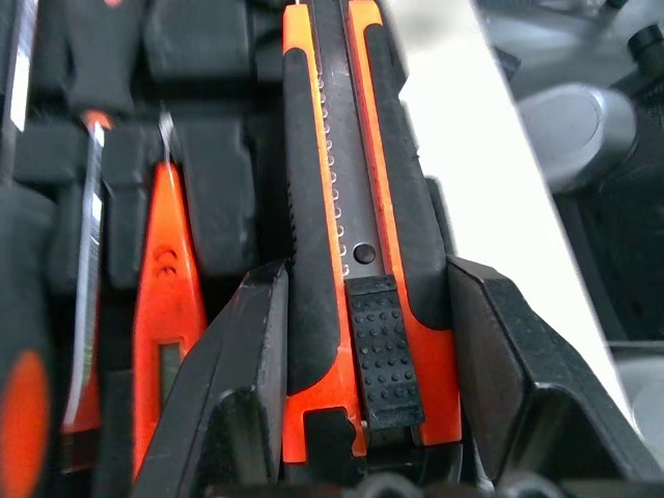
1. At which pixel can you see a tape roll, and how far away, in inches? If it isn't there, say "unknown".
unknown
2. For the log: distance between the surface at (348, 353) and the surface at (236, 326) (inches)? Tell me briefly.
About 1.1 in.
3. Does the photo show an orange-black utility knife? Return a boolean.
True
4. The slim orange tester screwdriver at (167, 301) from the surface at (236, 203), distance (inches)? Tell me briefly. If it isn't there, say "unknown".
It comes to 1.2 in.
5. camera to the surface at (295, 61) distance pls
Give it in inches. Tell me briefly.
5.1 in from the camera.
